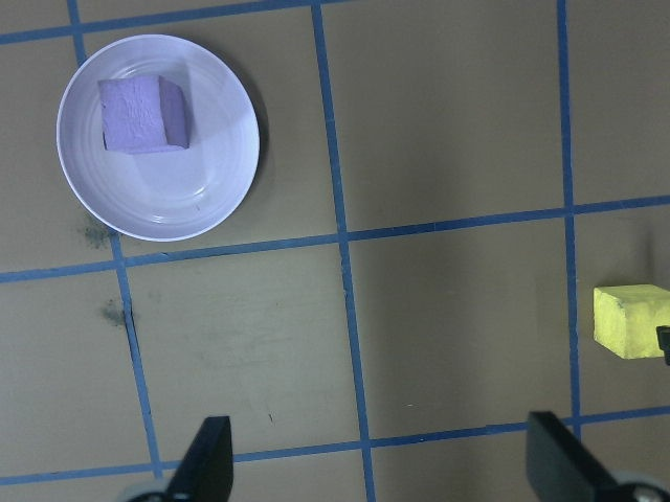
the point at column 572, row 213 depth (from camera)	0.509 meters
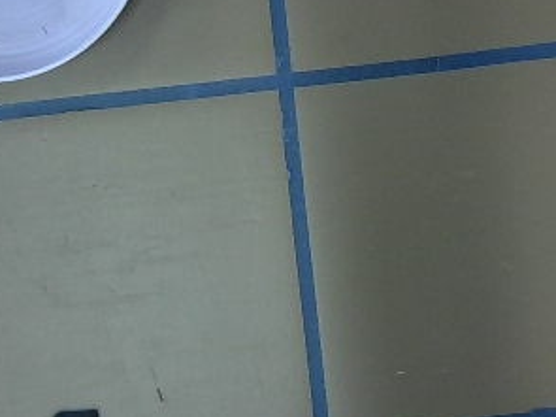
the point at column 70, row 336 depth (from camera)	0.579 meters
